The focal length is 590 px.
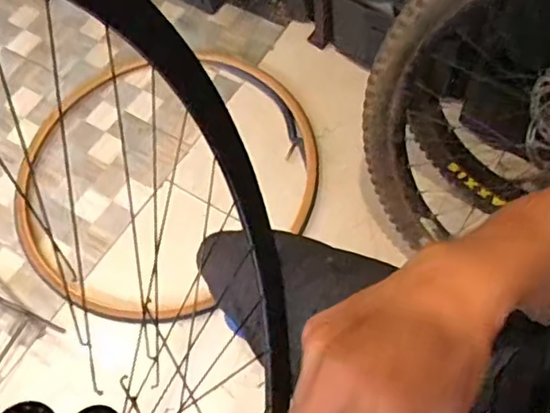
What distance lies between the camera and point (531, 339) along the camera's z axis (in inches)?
18.87

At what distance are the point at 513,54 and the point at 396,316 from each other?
0.761m

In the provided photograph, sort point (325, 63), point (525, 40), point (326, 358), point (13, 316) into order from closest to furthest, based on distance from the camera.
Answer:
point (326, 358)
point (525, 40)
point (13, 316)
point (325, 63)

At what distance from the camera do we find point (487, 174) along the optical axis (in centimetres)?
115.6

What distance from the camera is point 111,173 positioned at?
135.3 centimetres

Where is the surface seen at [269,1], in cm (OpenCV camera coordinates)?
(-1.4, -52.8, 153.8)

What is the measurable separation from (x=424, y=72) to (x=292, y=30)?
0.607 metres

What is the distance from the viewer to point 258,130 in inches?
56.17

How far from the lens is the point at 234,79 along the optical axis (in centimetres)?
143.2

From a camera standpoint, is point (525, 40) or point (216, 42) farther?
point (216, 42)

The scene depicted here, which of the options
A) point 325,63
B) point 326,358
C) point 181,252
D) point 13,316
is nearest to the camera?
point 326,358

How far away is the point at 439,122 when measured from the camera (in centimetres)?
105.8

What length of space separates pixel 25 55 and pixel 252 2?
1.913 ft

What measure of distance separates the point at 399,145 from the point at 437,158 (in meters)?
0.151

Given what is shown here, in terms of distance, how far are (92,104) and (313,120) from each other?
515mm

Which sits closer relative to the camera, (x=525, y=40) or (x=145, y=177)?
(x=525, y=40)

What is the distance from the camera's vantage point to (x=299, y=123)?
4.355 feet

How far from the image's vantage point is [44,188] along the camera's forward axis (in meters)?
1.343

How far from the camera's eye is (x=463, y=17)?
0.839 meters

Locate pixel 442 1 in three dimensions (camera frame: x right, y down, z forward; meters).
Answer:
(0.231, -0.282, 0.812)

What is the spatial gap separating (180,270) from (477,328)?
109.7 centimetres

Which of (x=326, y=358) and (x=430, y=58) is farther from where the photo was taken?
(x=430, y=58)

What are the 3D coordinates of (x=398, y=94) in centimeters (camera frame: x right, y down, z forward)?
(20.0, -18.1, 96.1)
